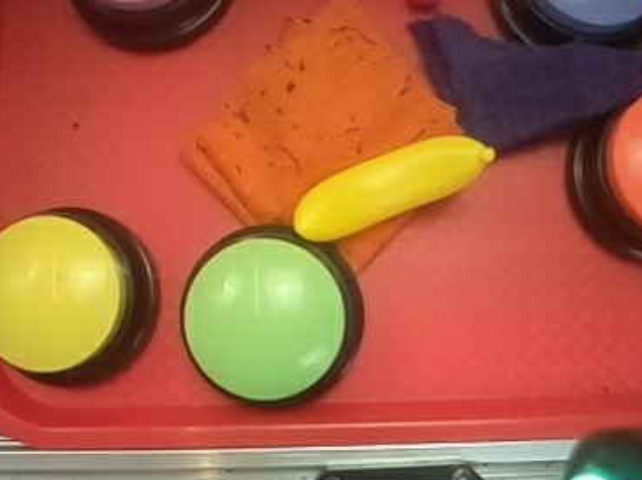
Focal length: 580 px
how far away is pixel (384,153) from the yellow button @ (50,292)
16.3 centimeters
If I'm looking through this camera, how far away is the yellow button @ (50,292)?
25.2 centimeters
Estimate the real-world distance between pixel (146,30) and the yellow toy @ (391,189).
14.4 centimeters
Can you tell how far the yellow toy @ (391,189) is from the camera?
25.2 centimeters
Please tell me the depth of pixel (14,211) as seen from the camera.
29.2 centimeters
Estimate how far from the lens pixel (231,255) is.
24.9 centimeters
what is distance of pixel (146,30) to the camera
29.3 centimeters
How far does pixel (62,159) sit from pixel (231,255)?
11.2 centimeters
